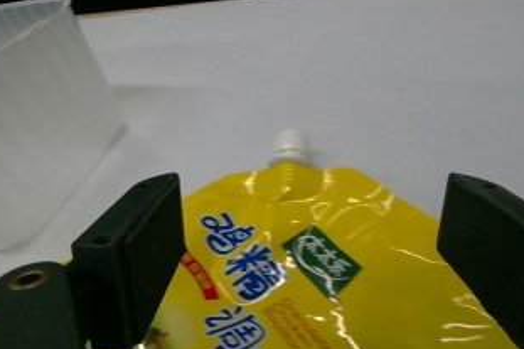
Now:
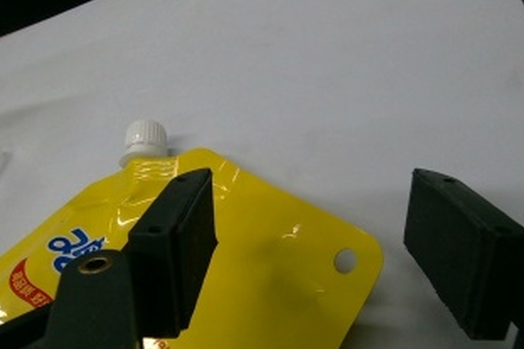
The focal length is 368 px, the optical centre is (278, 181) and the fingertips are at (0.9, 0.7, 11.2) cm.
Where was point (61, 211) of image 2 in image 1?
[205, 192]
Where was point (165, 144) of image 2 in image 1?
[310, 156]
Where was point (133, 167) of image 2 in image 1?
[282, 170]
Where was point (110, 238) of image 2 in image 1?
[261, 228]
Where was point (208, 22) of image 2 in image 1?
[335, 53]
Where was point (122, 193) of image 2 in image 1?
[271, 190]
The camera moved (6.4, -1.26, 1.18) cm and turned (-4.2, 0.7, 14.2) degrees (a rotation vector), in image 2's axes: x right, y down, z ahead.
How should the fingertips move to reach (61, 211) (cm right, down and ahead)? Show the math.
Match in image 1: (205, 192)
Lens distortion: small
Corrected for the turn = (205, 192) rotated by (4.2, -0.7, -14.2) degrees = (202, 183)
Parallax in x = 202 - 61 = 141 px
Pixels from centre = 202 - 278 = -76 px
Depth = (focal length * move right - pixels from centre * move ahead) / parallax = (368 * 6.4 - (-76) * 1.18) / 141 = (2355.2 - (-89.68)) / 141 = 2444.88 / 141 = 17.3 cm
Right of the camera = (x - centre x) * depth / focal length = (61 - 278) * 17.3 / 368 = -10.2 cm
Down from the camera = (y - centre y) * depth / focal length = (211 - 181) * 17.3 / 368 = 1.4 cm
From the fingertips = (right, down, depth) - fingertips = (-10.2, 1.4, 17.3) - (0.9, 0.7, 11.2) = (-11.1, 0.7, 6.1) cm
Would closing now pinch that exact spot? no
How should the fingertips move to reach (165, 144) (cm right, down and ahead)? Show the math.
Match in image 1: (310, 156)
Lens distortion: small
Corrected for the turn = (310, 156) rotated by (4.2, -0.7, -14.2) degrees = (295, 122)
Parallax in x = 295 - 165 = 130 px
Pixels from centre = 295 - 278 = 17 px
Depth = (focal length * move right - pixels from centre * move ahead) / parallax = (368 * 6.4 - 17 * 1.18) / 130 = (2355.2 - 20.06) / 130 = 2335.14 / 130 = 18.0 cm
Right of the camera = (x - centre x) * depth / focal length = (165 - 278) * 18.0 / 368 = -5.5 cm
Down from the camera = (y - centre y) * depth / focal length = (144 - 181) * 18.0 / 368 = -1.8 cm
From the fingertips = (right, down, depth) - fingertips = (-5.5, -1.8, 18.0) - (0.9, 0.7, 11.2) = (-6.4, -2.5, 6.8) cm
Would closing now pinch that exact spot? no
